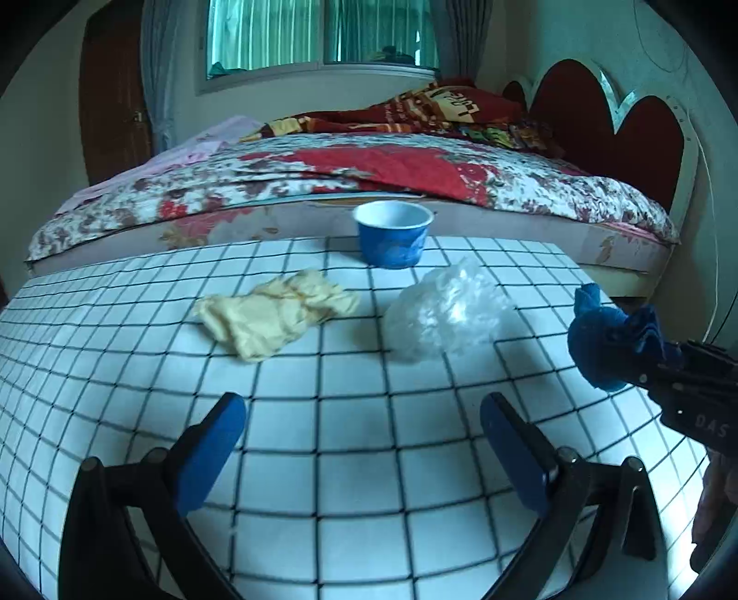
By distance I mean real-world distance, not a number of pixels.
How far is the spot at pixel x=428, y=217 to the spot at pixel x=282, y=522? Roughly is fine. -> I'd say 29 cm.
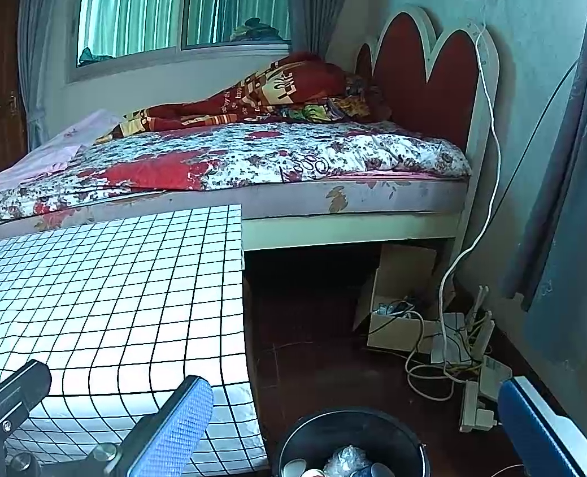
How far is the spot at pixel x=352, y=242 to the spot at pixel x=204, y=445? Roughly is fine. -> I'd say 74 cm.
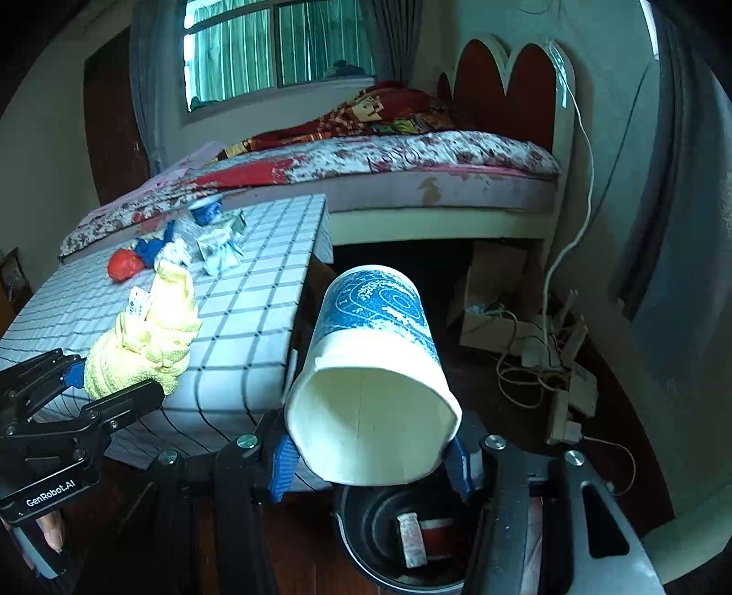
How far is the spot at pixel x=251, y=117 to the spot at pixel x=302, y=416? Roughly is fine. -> I'd say 227 cm.
